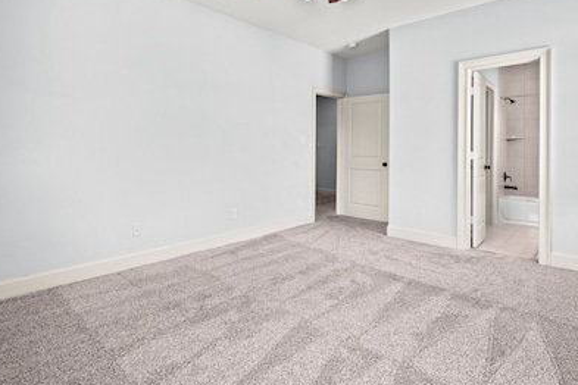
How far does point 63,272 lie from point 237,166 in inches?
84.9

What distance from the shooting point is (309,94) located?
5351 mm

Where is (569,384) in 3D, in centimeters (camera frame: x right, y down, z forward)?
(133, 90, 193)

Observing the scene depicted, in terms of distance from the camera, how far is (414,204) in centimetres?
464

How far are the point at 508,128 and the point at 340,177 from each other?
9.57ft

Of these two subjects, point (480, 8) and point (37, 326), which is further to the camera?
point (480, 8)

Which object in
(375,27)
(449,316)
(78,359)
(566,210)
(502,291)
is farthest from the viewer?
(375,27)

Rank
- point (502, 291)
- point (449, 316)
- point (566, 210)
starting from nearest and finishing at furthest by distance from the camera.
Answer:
point (449, 316) → point (502, 291) → point (566, 210)

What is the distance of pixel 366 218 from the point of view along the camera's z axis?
603 cm

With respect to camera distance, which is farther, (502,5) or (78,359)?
(502,5)

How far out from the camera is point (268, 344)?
2.14 metres

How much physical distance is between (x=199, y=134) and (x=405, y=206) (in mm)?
2758

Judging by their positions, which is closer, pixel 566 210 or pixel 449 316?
pixel 449 316

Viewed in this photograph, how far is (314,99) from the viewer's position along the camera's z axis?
5419 mm

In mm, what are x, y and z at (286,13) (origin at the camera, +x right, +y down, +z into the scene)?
(-46, -2148, 3972)

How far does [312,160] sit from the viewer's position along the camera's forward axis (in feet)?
17.9

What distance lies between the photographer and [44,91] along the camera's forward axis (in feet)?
8.53

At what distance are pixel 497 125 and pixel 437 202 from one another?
2.57 m

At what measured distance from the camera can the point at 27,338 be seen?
210 centimetres

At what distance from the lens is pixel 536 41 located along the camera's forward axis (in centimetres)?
362

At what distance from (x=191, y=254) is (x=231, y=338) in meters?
1.78

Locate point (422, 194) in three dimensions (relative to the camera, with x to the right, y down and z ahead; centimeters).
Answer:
(163, -1, 455)

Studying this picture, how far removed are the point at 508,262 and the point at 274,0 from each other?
363cm
